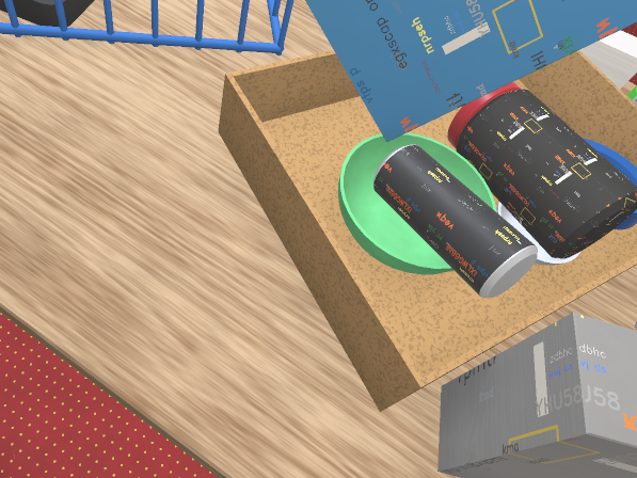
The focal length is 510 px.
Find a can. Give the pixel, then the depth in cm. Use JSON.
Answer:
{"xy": [455, 221], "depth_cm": 38.3}

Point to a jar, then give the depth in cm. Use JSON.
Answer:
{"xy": [542, 170], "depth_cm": 42.9}

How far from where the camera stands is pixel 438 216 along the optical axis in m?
0.391

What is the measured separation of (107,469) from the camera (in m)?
0.841

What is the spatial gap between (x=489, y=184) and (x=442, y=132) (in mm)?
122

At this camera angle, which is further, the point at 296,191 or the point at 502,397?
the point at 296,191

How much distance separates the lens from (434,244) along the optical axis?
0.399 m

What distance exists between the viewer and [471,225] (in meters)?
0.378

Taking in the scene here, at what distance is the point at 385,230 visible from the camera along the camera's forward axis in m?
0.479

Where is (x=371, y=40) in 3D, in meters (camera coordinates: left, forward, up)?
(-0.043, 0.412, 0.160)

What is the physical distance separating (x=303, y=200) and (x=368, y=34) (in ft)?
0.475

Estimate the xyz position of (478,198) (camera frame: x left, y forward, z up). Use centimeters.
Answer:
(-12.1, 39.6, 3.1)

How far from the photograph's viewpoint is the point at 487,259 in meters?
0.366

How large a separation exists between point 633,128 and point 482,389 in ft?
1.233

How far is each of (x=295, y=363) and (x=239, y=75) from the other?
0.822ft

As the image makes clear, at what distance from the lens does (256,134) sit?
0.423m

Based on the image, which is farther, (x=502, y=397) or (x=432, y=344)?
(x=432, y=344)

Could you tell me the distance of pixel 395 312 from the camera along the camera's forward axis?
17.41 inches
